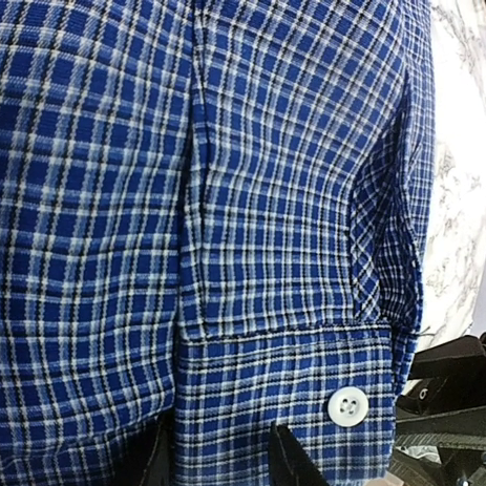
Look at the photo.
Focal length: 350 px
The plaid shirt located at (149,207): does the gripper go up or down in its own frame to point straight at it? up
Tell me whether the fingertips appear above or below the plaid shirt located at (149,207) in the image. below
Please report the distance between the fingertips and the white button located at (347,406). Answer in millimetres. 40 millimetres
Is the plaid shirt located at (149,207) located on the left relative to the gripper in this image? yes
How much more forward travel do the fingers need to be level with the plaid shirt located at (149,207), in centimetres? 1.2 centimetres
